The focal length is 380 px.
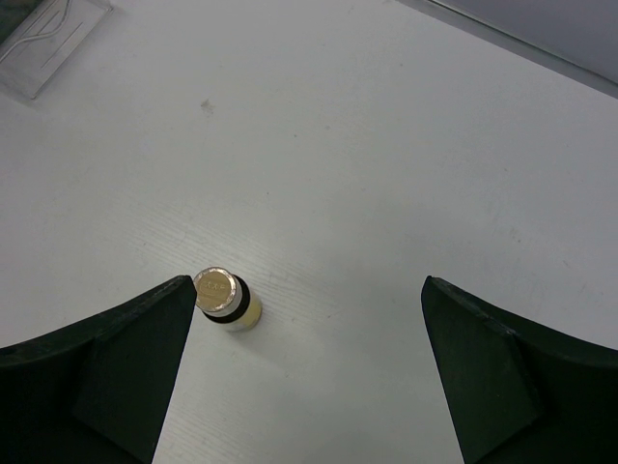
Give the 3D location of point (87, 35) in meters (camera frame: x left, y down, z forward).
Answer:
(0.261, -0.233, 0.449)

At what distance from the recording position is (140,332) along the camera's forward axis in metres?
0.103

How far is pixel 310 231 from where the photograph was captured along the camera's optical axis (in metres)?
0.398

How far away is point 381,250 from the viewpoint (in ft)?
1.302

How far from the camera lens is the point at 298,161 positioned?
0.420m

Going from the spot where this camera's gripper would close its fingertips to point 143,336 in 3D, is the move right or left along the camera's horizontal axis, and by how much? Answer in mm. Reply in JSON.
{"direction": "left", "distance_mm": 45}

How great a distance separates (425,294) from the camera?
0.476 feet

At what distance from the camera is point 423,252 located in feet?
1.308

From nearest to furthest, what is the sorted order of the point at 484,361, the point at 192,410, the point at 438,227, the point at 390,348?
the point at 484,361, the point at 192,410, the point at 390,348, the point at 438,227

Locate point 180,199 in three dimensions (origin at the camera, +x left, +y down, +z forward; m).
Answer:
(0.132, -0.032, 0.399)

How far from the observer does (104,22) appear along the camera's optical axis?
45.6cm

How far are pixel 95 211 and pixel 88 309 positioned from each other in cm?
10.0

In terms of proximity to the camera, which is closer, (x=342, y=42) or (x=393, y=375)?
(x=393, y=375)

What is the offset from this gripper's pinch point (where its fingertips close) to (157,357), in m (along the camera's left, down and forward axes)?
(0.045, 0.018, -0.034)

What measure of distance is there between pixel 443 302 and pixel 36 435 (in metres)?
0.110

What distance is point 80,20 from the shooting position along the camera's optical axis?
1.489 feet

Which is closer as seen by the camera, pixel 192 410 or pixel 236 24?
pixel 192 410

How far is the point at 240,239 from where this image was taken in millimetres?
391

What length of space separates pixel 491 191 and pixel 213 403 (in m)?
0.363

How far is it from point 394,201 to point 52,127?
0.384 meters

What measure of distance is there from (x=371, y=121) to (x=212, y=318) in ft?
0.960

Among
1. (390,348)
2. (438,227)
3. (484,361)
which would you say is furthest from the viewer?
(438,227)

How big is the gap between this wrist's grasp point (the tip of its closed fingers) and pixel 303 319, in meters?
0.233

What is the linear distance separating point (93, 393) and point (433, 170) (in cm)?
40.7

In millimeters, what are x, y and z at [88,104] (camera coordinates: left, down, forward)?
(245, -141, 424)

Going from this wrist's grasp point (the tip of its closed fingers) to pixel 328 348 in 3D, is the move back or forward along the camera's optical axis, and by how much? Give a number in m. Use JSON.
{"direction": "forward", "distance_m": 0.217}
